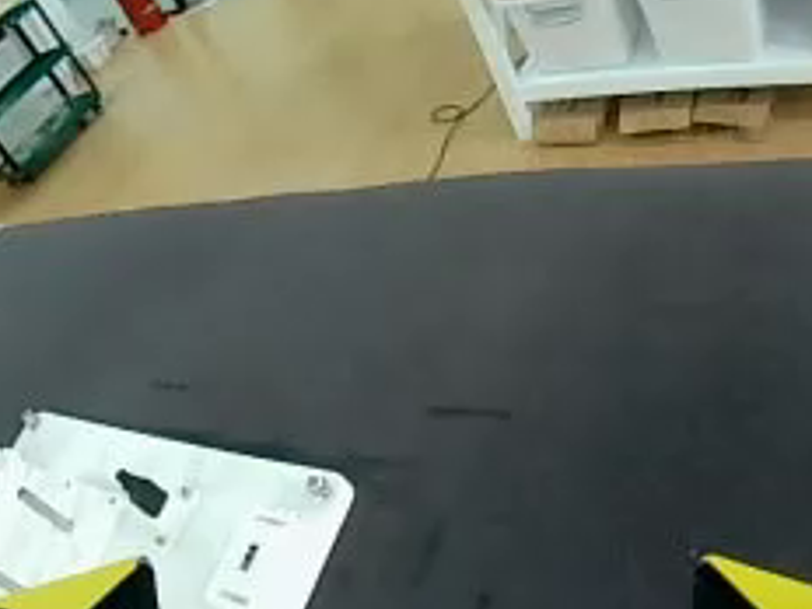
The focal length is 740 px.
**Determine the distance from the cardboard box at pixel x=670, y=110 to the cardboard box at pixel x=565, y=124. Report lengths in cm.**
24.5

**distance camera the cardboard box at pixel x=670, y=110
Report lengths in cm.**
151.5

